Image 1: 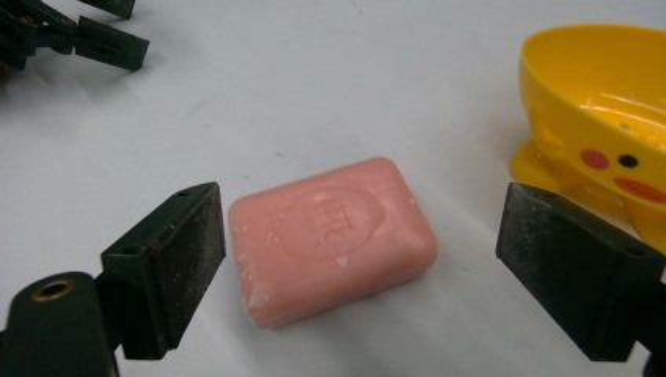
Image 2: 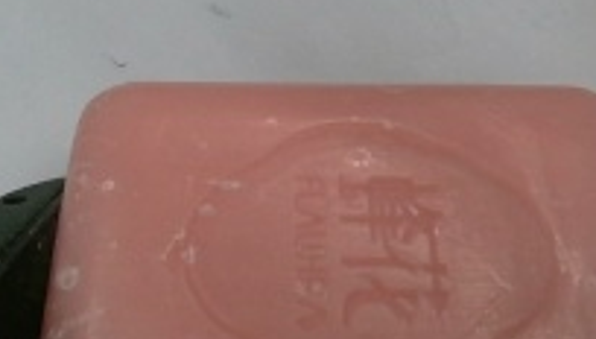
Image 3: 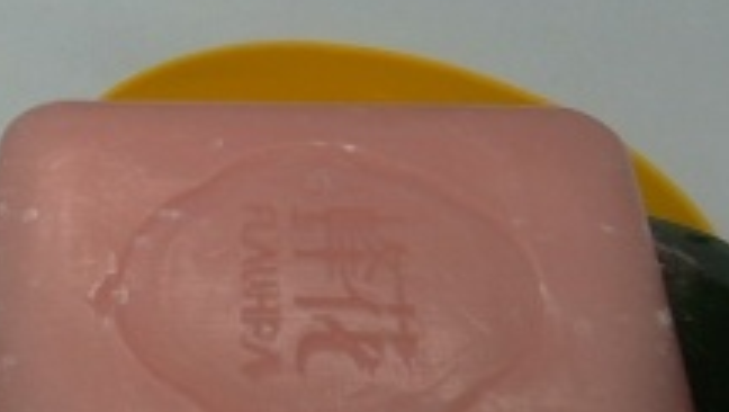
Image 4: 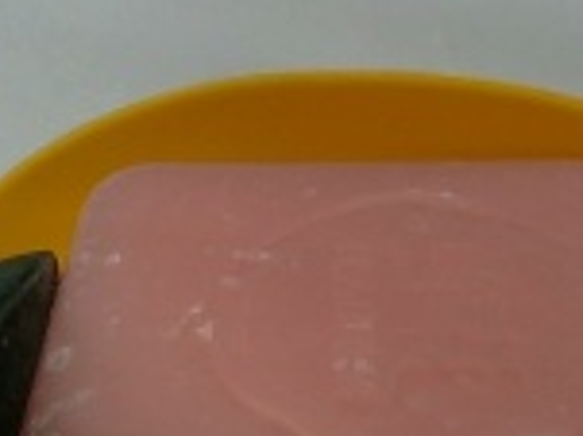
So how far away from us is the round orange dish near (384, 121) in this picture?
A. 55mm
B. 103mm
B
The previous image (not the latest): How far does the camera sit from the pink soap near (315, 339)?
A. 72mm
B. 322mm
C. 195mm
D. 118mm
A
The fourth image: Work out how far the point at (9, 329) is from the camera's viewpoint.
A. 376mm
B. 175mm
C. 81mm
C
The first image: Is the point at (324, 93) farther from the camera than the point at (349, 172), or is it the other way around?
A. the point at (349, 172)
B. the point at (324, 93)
B
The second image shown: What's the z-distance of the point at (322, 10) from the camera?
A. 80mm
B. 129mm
B
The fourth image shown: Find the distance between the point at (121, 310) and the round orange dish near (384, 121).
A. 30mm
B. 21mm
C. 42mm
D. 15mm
C
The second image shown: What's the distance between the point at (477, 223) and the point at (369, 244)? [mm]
13mm
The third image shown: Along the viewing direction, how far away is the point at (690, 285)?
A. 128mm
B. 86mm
B
